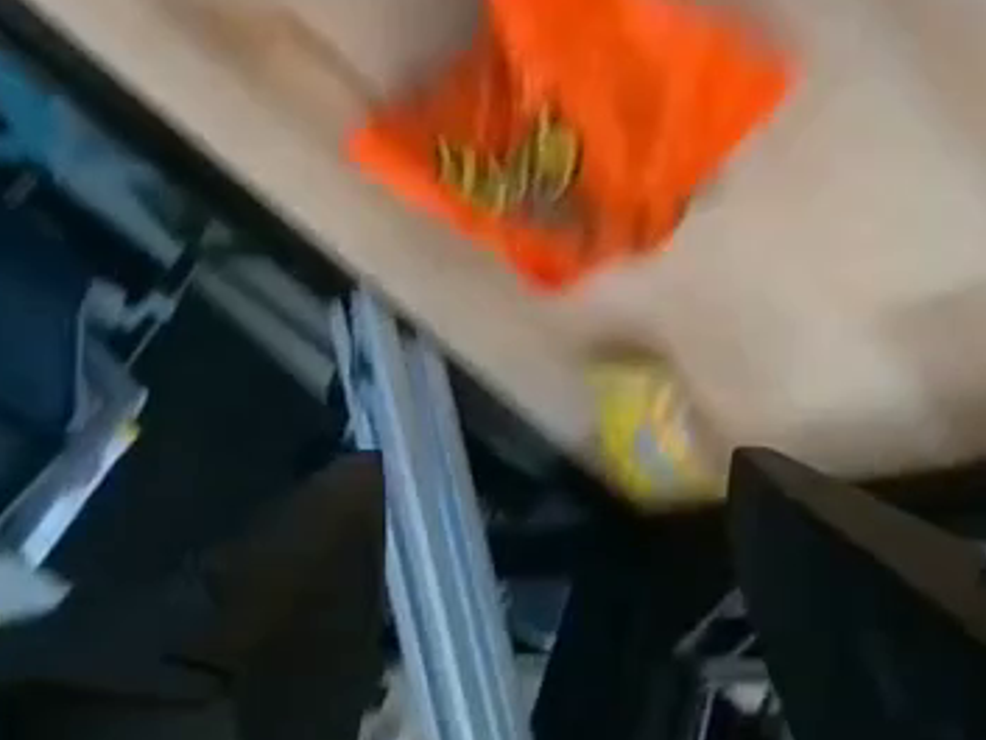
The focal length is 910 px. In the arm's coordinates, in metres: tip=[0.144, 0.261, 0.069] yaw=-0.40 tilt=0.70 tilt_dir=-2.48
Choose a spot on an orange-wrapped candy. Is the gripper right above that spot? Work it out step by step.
Orange-wrapped candy: pixel (562, 93)
Where the gripper would land: (704, 173)
Offset right in the picture: about -0.021 m
Offset up in the picture: about 0.015 m
Picture right, in the arm's axes = (cos(yaw), sin(yaw)) = (cos(-0.40), sin(-0.40)) = (0.921, -0.389)
Picture up, in the arm's axes = (-sin(yaw), cos(yaw)) = (0.389, 0.921)
Move = offset right * picture right + offset up * picture up = -0.021 * (0.921, -0.389) + 0.015 * (0.389, 0.921) = (-0.014, 0.022) m
New position = tip + move = (0.144, 0.261) + (-0.014, 0.022) = (0.130, 0.283) m
Distance to move = sqrt((-0.014)^2 + 0.022^2) = 0.026 m
Lined up (within 0.02 m)? 0.026 >= 0.02, so no
